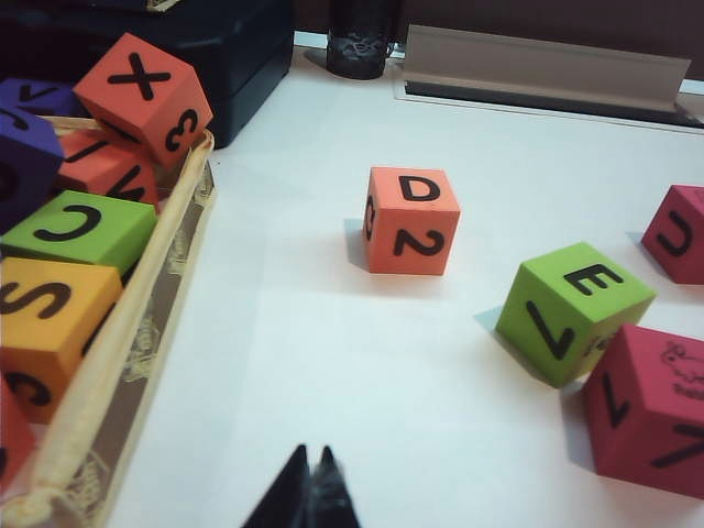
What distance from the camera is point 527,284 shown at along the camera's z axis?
0.867ft

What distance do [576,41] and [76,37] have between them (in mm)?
590

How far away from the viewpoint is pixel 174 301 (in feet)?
0.90

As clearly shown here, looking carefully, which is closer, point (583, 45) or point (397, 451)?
point (397, 451)

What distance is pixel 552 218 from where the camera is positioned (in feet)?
1.33

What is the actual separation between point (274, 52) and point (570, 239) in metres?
0.35

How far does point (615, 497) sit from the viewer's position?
0.22 m

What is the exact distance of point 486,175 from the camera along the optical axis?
1.476ft

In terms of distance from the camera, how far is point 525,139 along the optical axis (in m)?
0.52

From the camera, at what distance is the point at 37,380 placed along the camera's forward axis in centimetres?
19.5

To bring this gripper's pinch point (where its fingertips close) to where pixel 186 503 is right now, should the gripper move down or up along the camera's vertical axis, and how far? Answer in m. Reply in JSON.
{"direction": "down", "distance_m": 0.057}

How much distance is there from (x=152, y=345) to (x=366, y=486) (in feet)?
0.39

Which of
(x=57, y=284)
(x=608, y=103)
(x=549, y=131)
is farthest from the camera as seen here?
(x=608, y=103)

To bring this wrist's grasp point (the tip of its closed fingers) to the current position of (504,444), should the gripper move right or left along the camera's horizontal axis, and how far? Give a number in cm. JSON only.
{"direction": "right", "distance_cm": 7.6}

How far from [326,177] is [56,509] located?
30.8 centimetres

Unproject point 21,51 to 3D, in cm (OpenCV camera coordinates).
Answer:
(-25.8, -16.3, 37.8)

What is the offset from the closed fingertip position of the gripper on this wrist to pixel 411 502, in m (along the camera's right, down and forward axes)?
(0.030, 0.061, 0.115)

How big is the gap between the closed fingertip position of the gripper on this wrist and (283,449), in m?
0.14

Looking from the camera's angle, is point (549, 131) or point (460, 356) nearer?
point (460, 356)

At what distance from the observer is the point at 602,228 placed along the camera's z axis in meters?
0.40

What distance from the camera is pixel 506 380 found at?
0.27 m

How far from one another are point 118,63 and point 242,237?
12.7 centimetres

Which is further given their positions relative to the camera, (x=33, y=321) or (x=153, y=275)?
(x=153, y=275)

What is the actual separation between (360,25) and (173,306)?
1.453ft

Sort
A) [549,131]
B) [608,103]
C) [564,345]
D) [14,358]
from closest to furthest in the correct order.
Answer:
[14,358] < [564,345] < [549,131] < [608,103]

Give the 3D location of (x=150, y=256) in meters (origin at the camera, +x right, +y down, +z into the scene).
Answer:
(-0.100, -0.004, 0.238)

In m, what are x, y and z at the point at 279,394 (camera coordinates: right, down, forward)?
(-0.040, 0.063, 0.244)
